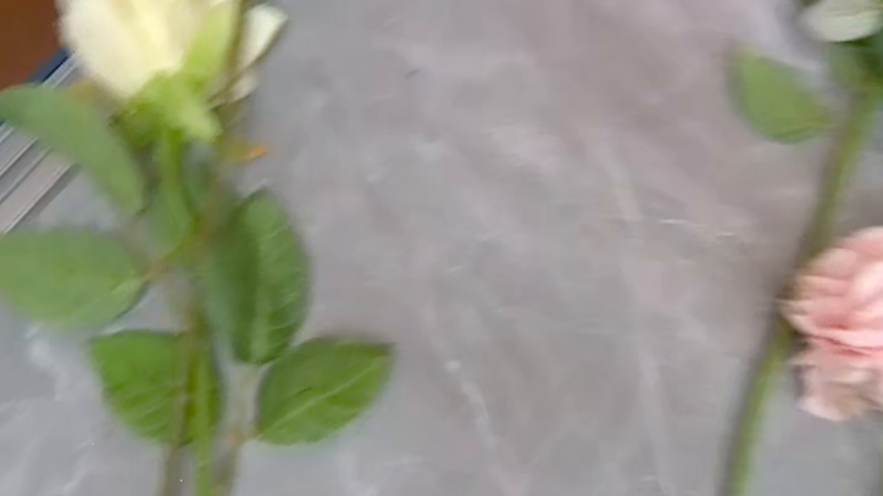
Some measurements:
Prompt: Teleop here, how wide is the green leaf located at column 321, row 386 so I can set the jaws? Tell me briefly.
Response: I'd put it at 3.8 centimeters.

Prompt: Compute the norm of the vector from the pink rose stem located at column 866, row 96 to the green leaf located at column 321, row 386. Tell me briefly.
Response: Best guess: 26.2 centimeters.

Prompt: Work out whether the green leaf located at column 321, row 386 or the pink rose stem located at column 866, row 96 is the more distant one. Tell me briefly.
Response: The pink rose stem, it's more distant.

